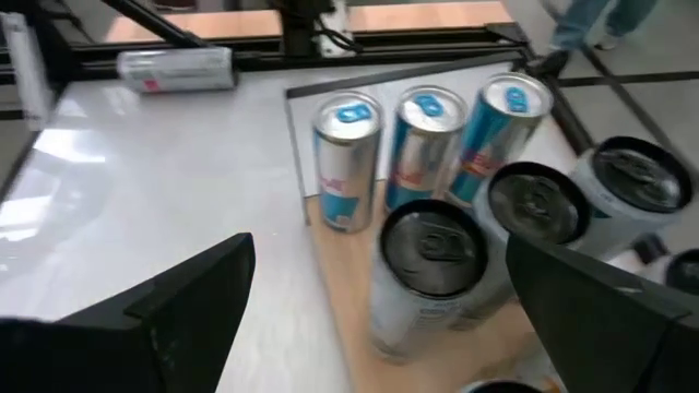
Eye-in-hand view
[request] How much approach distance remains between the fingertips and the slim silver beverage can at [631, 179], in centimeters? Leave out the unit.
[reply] 9.4
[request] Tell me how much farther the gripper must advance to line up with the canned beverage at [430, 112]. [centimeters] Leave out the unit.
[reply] 16.7
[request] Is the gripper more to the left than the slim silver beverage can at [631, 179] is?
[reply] yes
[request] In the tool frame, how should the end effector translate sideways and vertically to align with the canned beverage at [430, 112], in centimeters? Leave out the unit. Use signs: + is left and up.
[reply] -5.0, 2.2
